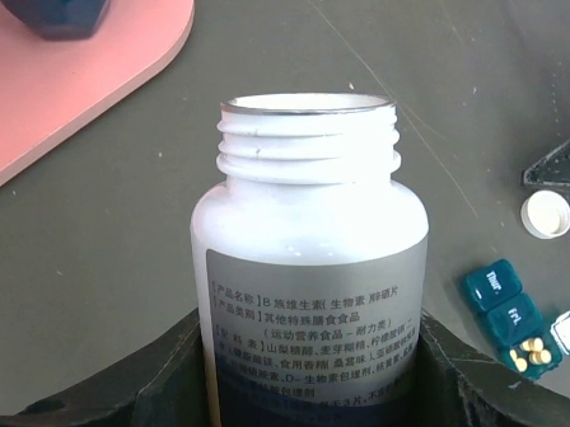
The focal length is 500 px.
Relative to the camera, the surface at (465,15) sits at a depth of 47 cm.
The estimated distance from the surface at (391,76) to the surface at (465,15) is 11 cm.
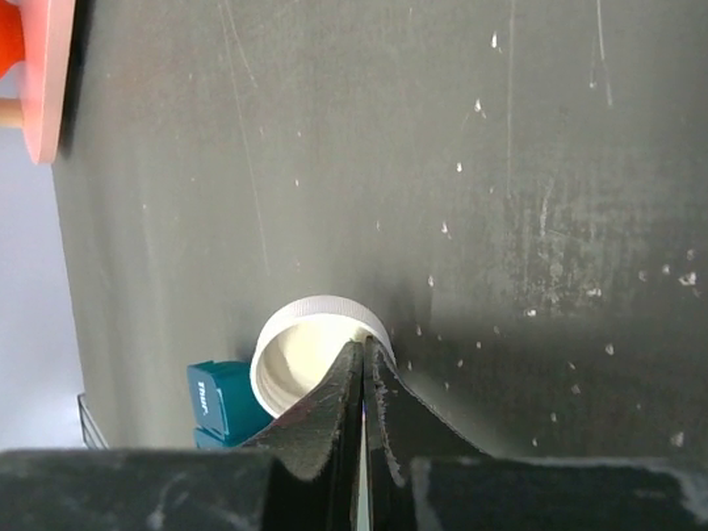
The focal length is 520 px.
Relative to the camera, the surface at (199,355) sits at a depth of 30 cm.
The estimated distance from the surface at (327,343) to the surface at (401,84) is 7 cm.
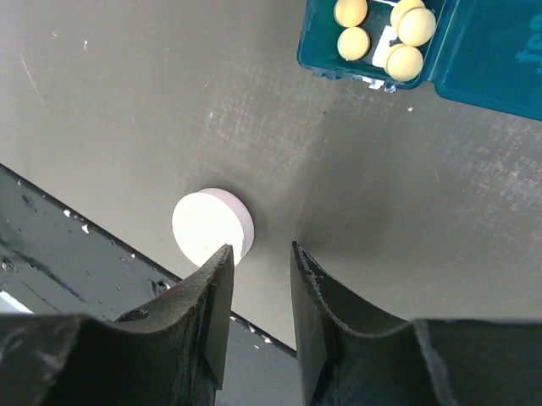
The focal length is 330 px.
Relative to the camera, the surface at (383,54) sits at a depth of 11 cm.
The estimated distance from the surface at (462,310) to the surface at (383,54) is 10 cm.
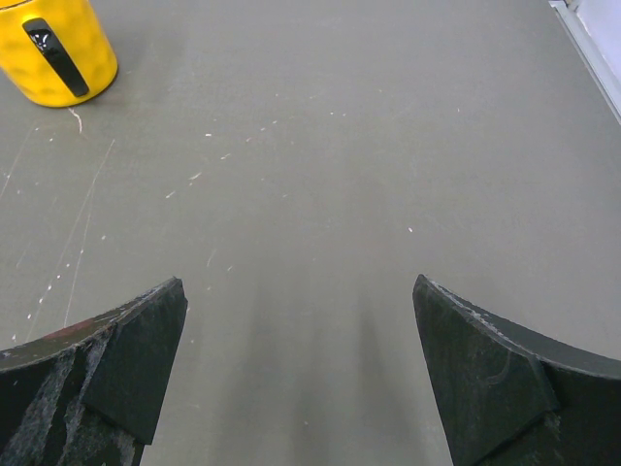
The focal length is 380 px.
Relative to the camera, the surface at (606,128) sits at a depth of 29 cm.
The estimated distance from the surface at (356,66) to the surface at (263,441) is 30 cm.
